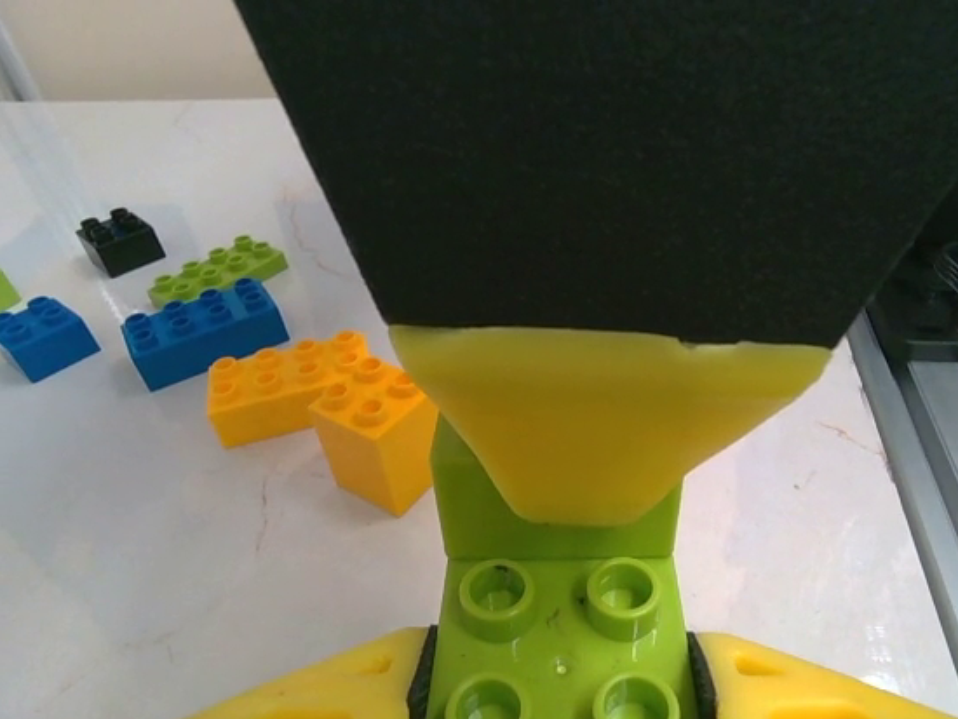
lateral correction for the black brick located at (119, 241): Left.
tool tip to the black brick located at (119, 241) along axis: 304 mm.
the lime brick located at (559, 679) separation from fingertips: 14 mm.
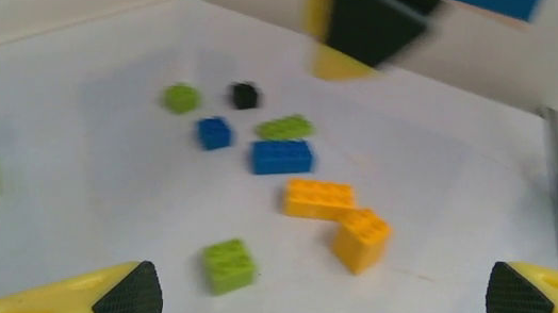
lateral correction for the tiny black brick located at (246, 94): Left.
tool tip to the small green brick located at (229, 264) along axis: 161 mm.
